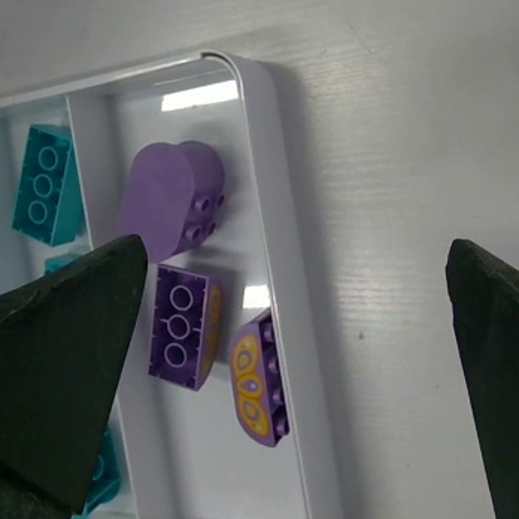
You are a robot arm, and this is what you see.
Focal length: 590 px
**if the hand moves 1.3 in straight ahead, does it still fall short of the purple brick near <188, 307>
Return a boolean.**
True

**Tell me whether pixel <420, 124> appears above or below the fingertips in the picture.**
Above

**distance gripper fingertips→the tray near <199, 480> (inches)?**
10.1

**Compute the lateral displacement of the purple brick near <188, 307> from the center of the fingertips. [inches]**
left 2.4

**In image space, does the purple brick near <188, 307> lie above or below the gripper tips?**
Below

